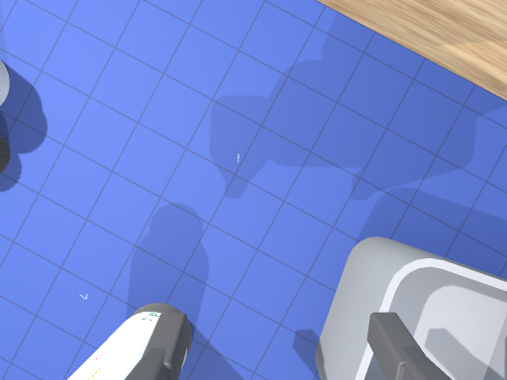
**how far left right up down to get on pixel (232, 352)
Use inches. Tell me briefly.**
Translate 0.9 in left and 3.4 in down.

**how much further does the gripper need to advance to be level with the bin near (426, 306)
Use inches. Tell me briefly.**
3.1 in in the pointing direction.

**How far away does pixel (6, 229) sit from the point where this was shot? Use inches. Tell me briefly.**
Its depth is about 8.2 in.

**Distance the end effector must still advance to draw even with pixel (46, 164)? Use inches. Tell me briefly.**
About 4.5 in along the axis.

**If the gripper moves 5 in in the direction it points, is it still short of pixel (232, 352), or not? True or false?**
false

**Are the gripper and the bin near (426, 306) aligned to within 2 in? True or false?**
false

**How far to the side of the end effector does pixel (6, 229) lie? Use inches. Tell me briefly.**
It's 7.1 in left.

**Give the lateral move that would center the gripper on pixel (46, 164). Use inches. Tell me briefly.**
About 6.0 in left.

